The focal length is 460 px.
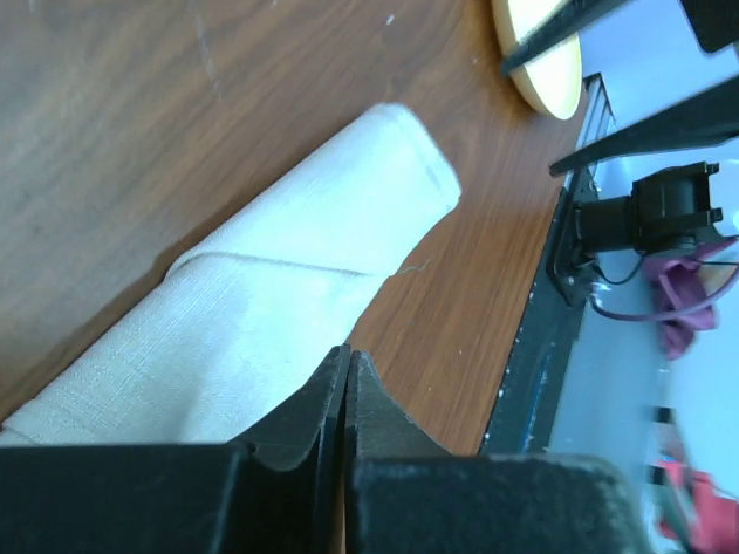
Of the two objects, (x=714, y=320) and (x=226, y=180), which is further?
(x=714, y=320)

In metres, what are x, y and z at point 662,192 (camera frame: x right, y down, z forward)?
(0.300, -0.086, 0.461)

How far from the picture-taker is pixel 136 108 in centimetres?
19.1

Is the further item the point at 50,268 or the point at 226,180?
the point at 226,180

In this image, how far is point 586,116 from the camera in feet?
2.126

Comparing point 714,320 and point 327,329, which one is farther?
point 714,320

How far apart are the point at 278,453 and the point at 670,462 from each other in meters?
1.018

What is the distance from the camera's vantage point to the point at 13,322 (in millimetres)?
156

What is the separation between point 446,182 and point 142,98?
17.5 centimetres

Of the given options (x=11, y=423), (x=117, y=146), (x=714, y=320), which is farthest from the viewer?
(x=714, y=320)

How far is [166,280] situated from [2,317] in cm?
5.3

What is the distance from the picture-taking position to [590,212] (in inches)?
20.68

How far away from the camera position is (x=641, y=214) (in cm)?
48.0

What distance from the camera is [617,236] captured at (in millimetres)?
505

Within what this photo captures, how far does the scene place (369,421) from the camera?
0.281 ft

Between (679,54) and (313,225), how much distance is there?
0.669 meters

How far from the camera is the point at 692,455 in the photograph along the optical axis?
35.65 inches

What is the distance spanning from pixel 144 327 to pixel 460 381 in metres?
0.252

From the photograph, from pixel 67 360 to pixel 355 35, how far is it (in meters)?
0.248

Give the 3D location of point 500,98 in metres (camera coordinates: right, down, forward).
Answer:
(0.129, -0.175, 0.446)

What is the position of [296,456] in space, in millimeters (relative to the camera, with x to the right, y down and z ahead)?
(-11, 27, 67)

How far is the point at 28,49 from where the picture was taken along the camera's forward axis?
0.543 feet

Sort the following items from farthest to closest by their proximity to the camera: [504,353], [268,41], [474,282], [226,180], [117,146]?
1. [504,353]
2. [474,282]
3. [268,41]
4. [226,180]
5. [117,146]
